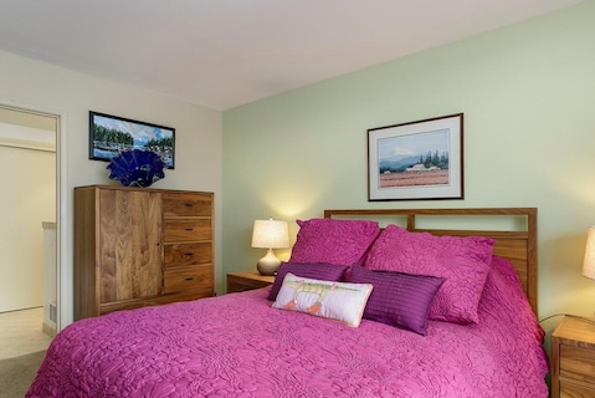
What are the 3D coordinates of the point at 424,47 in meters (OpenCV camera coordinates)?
(0.91, -1.07, 2.71)

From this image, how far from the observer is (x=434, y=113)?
2.66 meters

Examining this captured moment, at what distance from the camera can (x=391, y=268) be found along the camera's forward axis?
79.4 inches

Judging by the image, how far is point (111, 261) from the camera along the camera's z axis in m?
2.95

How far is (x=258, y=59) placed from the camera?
297 cm

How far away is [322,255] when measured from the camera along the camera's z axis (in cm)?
244

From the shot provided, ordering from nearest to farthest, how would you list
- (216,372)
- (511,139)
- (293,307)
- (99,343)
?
(216,372), (99,343), (293,307), (511,139)

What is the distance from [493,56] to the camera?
7.96 ft

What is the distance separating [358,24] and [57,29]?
6.46 feet

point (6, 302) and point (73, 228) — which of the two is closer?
point (73, 228)

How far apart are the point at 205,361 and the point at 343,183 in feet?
7.11

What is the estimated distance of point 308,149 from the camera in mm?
3464

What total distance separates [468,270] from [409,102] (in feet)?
4.68

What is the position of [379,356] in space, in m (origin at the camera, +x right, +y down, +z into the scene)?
(0.30, 0.58, 1.32)

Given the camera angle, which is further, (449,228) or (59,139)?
(59,139)

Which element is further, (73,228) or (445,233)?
(73,228)

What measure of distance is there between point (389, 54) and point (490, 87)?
2.53ft

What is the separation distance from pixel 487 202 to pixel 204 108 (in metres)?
3.09

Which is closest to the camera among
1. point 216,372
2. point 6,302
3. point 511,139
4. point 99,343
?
point 216,372

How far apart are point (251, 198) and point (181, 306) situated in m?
2.01

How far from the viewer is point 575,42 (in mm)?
2139

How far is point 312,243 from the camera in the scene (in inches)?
102

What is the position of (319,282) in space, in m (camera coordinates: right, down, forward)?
(0.12, 0.46, 1.99)
